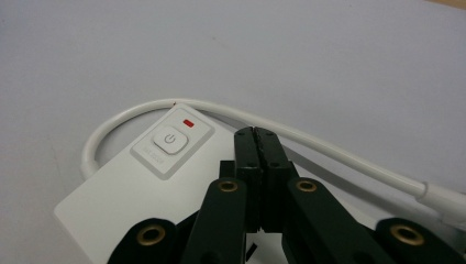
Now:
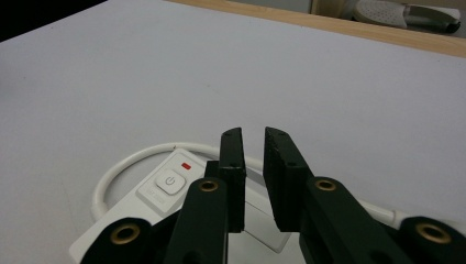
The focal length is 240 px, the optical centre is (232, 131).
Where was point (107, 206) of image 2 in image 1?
[98, 164]
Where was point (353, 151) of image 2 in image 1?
[374, 117]
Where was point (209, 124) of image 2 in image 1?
[213, 81]
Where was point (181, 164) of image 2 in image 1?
[183, 121]
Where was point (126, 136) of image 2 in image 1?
[120, 90]
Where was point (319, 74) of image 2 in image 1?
[338, 31]
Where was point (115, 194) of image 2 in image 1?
[108, 152]
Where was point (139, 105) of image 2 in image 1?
[134, 56]
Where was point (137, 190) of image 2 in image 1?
[132, 148]
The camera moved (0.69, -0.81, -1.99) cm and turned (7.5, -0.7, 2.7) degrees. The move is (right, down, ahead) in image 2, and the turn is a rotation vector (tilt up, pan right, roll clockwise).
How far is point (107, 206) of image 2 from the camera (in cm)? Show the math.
Match in image 1: (98, 164)
Lens distortion: small
Without the rotation = (98, 164) rotated by (-7.5, 0.7, -2.7) degrees = (101, 203)
Parallax in x = 101 - 107 = -6 px, too small to triangulate
Estimated depth: about 16.5 cm
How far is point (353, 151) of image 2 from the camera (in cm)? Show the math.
Match in image 1: (374, 117)
Lens distortion: small
Without the rotation = (374, 117) rotated by (-7.5, 0.7, -2.7) degrees = (378, 142)
Parallax in x = 378 - 353 = 25 px
Pixels from centre = 378 - 232 = 146 px
Depth = (focal length * move right - pixels from centre * move ahead) / parallax = (240 * 0.69 - 146 * (-1.99)) / 25 = (165.6 - (-290.54)) / 25 = 456.14 / 25 = 18.2 cm
